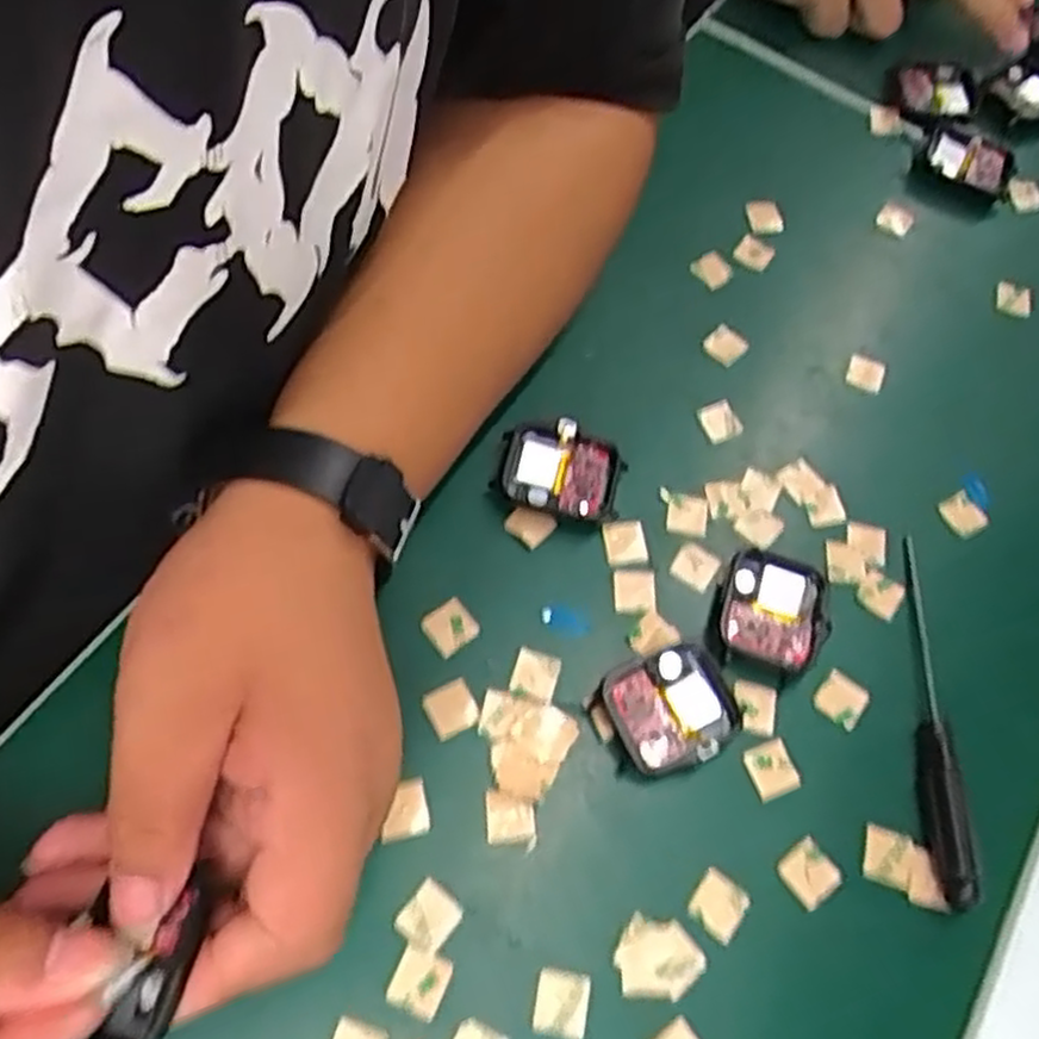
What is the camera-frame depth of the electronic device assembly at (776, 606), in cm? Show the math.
Edges: (716, 593), (827, 632)
Physical span parallel to the image plane ≈ 4.3 cm
Span in pixels = √((827 − 716)² + (632 − 593)²) = 118 px
Focal length ≈ 900 px
Distance = focal length × physical span ÷ span in pixels = 900 × 4.3 ÷ 118 = 32.8 cm
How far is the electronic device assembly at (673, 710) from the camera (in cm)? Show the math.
Edges: (615, 740), (723, 680)
Physical span parallel to the image plane ≈ 4.2 cm
Span in pixels = √((723 − 615)² + (740 − 680)²) = 124 px
Distance = focal length × physical span ÷ span in pixels = 900 × 4.2 ÷ 124 = 30.5 cm
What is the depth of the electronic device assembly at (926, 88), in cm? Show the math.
Edges: (887, 91), (977, 91)
Physical span parallel to the image plane ≈ 4.7 cm
Span in pixels = 977 − 887 = 90 px
Distance = focal length × physical span ÷ span in pixels = 900 × 4.7 ÷ 90 = 47.0 cm
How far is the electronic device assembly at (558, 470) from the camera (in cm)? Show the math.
Edges: (502, 451), (618, 484)
Physical span parallel to the image plane ≈ 4.7 cm
Span in pixels = √((618 − 502)² + (484 − 451)²) = 121 px
Distance = focal length × physical span ÷ span in pixels = 900 × 4.7 ÷ 121 = 35.0 cm
